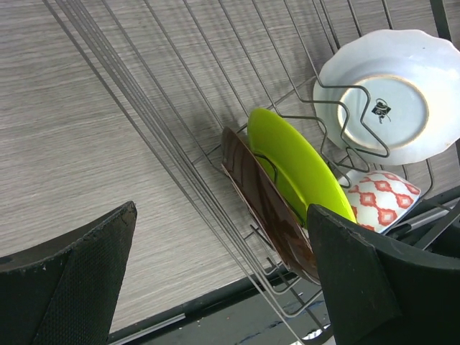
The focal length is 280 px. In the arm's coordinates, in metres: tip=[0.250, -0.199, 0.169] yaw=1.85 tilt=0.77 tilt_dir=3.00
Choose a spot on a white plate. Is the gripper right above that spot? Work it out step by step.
White plate: pixel (407, 68)
Going straight down, the gripper lands at: (171, 165)
Error right in the image ≈ 0.189 m
Error up in the image ≈ 0.090 m
Image right, in the arm's axes = (cos(yaw), sin(yaw)) = (cos(1.85), sin(1.85)) = (-0.276, 0.961)
Image up, in the arm's axes = (-sin(yaw), cos(yaw)) = (-0.961, -0.276)
Move = error right × image right + error up × image up = 0.189 × (-0.276, 0.961) + 0.090 × (-0.961, -0.276) = (-0.139, 0.157) m
Goal = tip + move = (0.250, -0.199) + (-0.139, 0.157) = (0.111, -0.042) m
Distance to move = √((-0.139)² + 0.157²) = 0.210 m
Lined up (within 0.02 m)? 0.210 ≥ 0.02, so no
